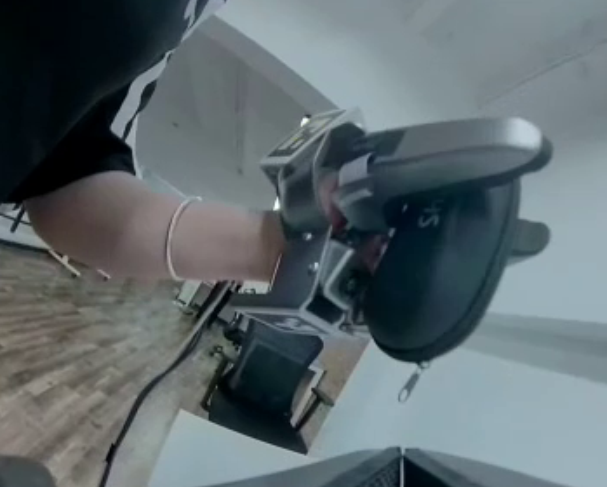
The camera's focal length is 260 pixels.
case in view ... True.
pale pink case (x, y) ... Not in frame.
closer to camera (the spot at pixel (399,87) vs the spot at pixel (359,119)) ... The spot at pixel (359,119).
distance from camera to the spot at pixel (576,280) ... 63.3 centimetres.
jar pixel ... No jar in this image.
